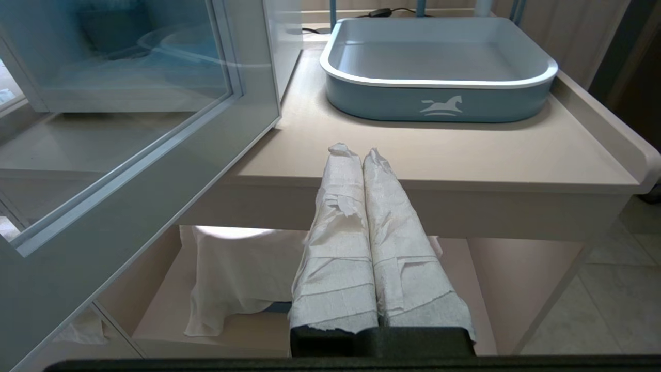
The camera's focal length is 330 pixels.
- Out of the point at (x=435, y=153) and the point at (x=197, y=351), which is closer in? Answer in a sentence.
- The point at (x=435, y=153) sits closer.
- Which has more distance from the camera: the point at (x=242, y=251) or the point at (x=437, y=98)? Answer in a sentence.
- The point at (x=242, y=251) is the farther one.
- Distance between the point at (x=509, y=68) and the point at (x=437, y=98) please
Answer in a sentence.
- The distance is about 0.251 metres.
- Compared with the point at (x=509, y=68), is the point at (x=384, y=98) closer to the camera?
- Yes.
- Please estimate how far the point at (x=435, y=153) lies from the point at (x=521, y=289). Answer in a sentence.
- I'd say 0.383 metres.
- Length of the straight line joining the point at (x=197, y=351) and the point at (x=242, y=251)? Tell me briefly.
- Close to 0.295 metres.
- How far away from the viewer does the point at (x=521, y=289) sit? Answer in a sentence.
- I'd say 0.623 metres.
